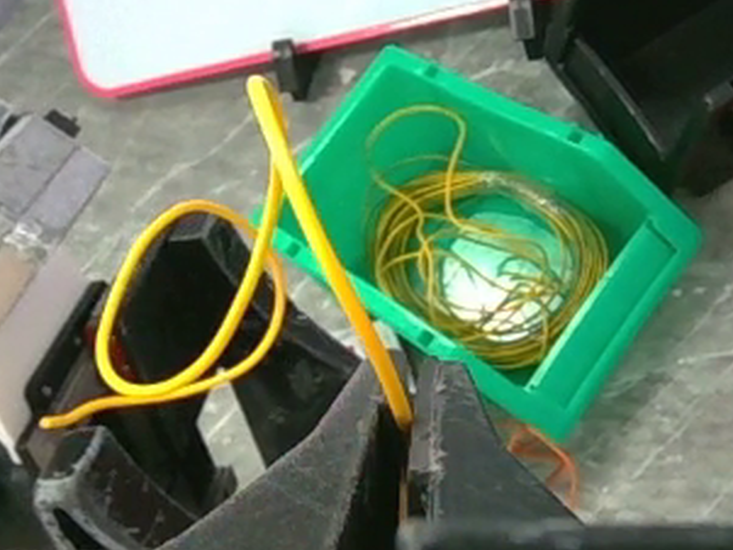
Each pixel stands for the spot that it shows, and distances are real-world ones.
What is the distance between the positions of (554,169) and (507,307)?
0.242 feet

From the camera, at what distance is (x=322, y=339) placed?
33.4 centimetres

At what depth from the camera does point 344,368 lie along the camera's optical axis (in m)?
0.33

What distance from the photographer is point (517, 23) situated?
568 mm

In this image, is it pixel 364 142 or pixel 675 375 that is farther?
pixel 364 142

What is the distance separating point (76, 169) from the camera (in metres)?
0.25

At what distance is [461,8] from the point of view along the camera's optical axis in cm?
59.3

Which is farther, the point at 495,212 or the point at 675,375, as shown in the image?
the point at 495,212

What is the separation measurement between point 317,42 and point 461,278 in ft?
0.61

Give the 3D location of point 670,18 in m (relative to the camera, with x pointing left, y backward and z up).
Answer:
(-0.166, -0.558, 0.139)

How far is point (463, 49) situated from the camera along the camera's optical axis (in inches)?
24.59

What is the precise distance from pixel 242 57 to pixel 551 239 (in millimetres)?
245

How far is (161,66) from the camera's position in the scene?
0.70 meters

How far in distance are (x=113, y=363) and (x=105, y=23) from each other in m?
0.48

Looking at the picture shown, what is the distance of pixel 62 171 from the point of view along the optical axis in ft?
0.81

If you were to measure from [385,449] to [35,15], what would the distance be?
0.79m

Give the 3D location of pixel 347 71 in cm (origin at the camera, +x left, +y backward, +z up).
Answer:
(1.1, -65.7, 12.6)

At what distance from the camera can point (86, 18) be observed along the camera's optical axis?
713 mm

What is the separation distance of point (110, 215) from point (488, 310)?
278mm

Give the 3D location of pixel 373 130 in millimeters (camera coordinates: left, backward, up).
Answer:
(-5, -546, 75)
